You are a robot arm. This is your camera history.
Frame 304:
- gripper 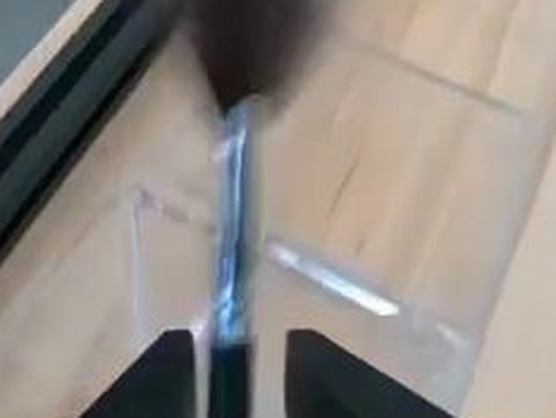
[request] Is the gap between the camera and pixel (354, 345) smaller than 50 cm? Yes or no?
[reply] Yes.
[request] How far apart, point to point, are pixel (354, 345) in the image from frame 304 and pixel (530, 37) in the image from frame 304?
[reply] About 14.1 cm, straight-line.
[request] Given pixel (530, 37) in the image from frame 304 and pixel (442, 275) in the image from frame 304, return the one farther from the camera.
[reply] pixel (530, 37) in the image from frame 304
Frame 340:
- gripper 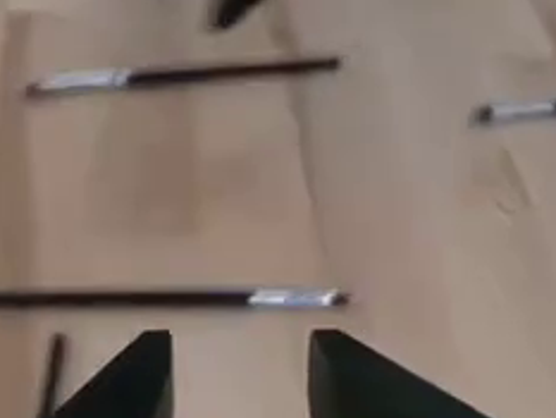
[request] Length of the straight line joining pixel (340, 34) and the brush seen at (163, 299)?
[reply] They're about 18.4 cm apart.
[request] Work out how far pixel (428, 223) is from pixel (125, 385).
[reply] Close to 25.5 cm.
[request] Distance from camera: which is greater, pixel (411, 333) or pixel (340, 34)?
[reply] Pixel (340, 34) sits farther back.
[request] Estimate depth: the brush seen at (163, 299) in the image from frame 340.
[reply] The camera is 28.7 cm from the brush seen at (163, 299) in the image from frame 340.
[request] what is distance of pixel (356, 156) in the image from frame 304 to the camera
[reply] Estimated at 24.9 cm.
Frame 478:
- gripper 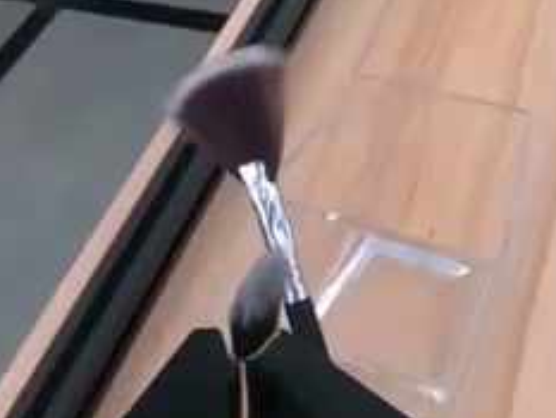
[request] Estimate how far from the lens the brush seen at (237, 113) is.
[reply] About 21.1 cm from the camera.
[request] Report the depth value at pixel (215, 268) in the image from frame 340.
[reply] The depth is 29.9 cm.
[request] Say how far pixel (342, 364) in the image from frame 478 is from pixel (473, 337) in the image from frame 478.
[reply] It's about 4.6 cm.
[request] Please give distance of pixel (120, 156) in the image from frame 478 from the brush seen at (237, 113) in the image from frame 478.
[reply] roughly 130.7 cm
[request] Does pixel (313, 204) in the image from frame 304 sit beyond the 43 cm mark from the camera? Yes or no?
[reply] No.
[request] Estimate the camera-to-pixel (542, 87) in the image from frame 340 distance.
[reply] Approximately 39.1 cm.
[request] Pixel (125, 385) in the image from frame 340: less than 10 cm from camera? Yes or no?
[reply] Yes.
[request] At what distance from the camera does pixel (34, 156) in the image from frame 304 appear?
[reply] 22.5 cm, roughly.
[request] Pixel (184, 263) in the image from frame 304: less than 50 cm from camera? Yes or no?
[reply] Yes.
